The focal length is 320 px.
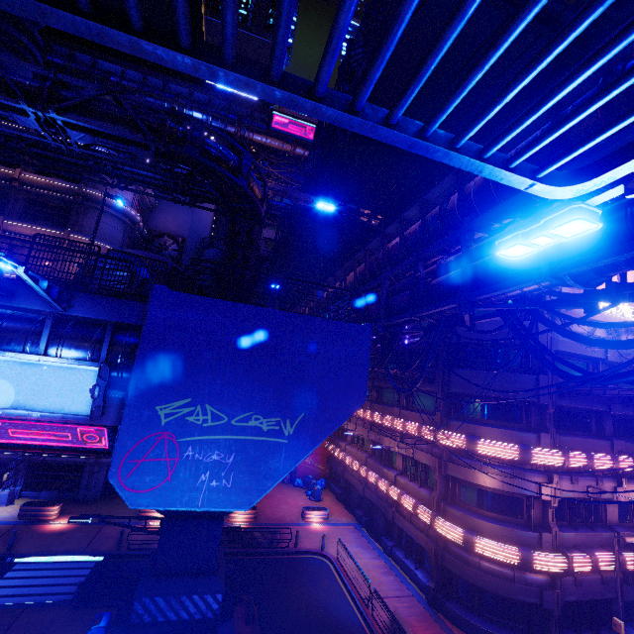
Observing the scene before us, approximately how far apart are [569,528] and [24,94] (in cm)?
3361

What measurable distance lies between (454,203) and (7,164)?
1591 inches

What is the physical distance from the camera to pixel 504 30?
1.00 m

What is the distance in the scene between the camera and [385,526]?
2406 cm

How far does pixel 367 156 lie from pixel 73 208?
32.1 meters

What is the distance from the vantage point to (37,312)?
33.6 feet

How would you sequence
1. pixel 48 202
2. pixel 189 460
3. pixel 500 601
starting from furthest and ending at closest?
pixel 48 202 > pixel 500 601 > pixel 189 460

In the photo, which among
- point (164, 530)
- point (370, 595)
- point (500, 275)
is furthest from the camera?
point (370, 595)

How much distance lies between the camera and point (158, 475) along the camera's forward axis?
28.9ft

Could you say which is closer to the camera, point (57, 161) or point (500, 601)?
point (500, 601)

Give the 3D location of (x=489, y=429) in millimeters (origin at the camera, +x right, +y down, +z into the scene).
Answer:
(9364, 6091, 17172)

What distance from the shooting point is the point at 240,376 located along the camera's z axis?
9.86 m

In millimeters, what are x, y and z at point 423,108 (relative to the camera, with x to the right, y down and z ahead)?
(2971, -5818, 8844)

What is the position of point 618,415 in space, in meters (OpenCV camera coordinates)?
(18.32, 5.99, 19.25)

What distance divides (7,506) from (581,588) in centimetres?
3598

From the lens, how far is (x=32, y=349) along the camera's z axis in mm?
8828

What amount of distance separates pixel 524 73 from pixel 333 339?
9.93 m

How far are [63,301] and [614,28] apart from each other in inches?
552

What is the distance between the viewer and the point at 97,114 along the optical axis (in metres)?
14.7

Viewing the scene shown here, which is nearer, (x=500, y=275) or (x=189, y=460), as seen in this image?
(x=500, y=275)

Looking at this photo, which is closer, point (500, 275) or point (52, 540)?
point (500, 275)

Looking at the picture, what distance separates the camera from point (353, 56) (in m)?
7.63

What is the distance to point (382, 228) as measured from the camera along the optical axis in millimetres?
14805
